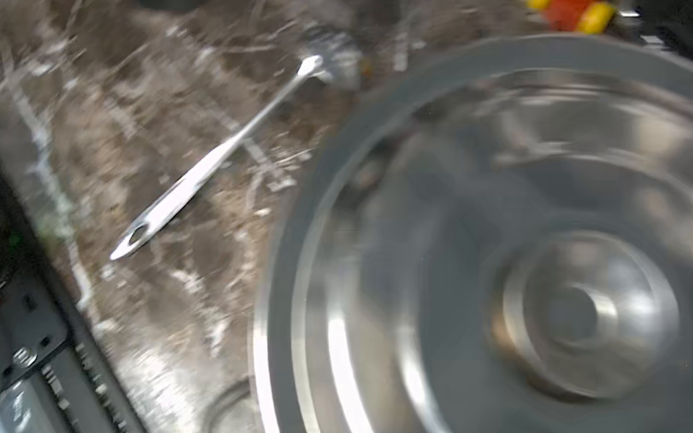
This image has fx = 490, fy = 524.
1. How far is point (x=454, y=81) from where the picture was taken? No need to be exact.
24cm
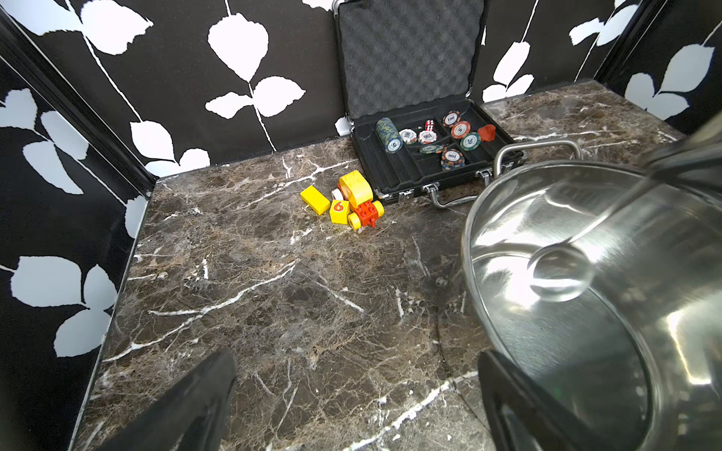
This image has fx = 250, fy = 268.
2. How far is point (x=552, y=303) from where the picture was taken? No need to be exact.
34cm
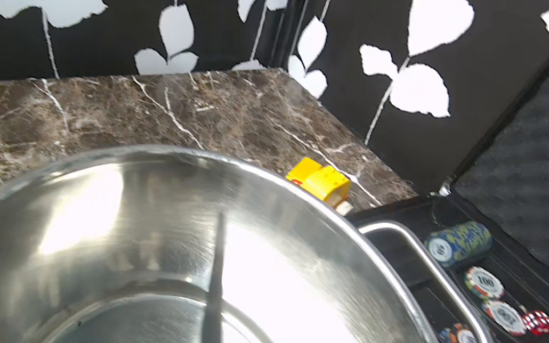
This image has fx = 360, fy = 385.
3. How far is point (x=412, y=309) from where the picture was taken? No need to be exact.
21cm
